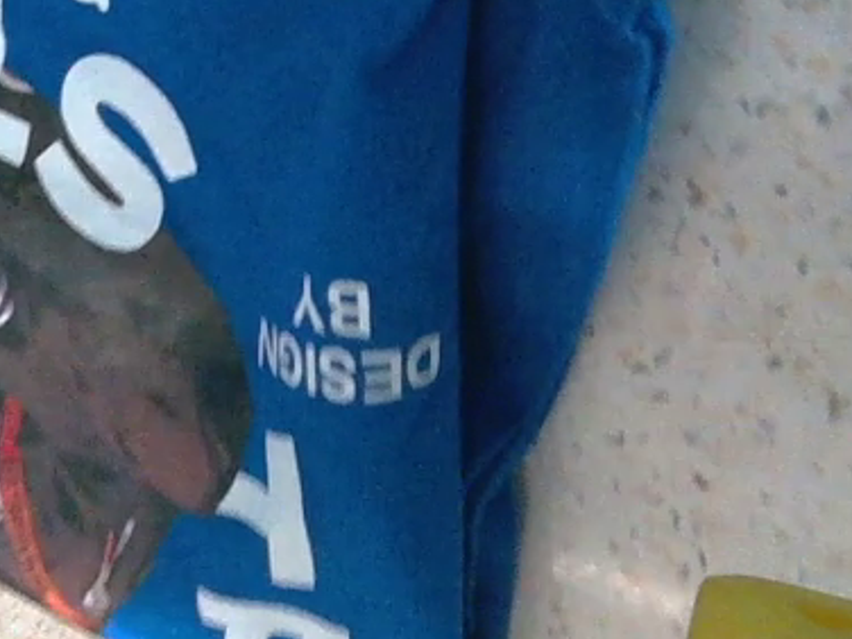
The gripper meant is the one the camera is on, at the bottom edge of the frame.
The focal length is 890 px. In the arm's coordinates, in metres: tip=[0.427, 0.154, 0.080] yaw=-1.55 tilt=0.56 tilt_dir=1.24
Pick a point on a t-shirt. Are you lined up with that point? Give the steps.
T-shirt: at (123, 130)
Where the gripper would land: (510, 435)
Gap right in the image ≈ -0.059 m
Gap up in the image ≈ 0.046 m
Image right, in the arm's axes = (cos(yaw), sin(yaw)) = (cos(-1.55), sin(-1.55)) = (0.021, -1.000)
Image up, in the arm's axes = (-sin(yaw), cos(yaw)) = (1.000, 0.021)
Move = gap right × image right + gap up × image up = -0.059 × (0.021, -1.000) + 0.046 × (1.000, 0.021) = (0.045, 0.060) m
Goal = tip + move = (0.427, 0.154) + (0.045, 0.060) = (0.472, 0.214) m
Length of the move = √(0.045² + 0.060²) = 0.075 m
Lined up (within 0.02 m)? 0.075 ≥ 0.02, so no
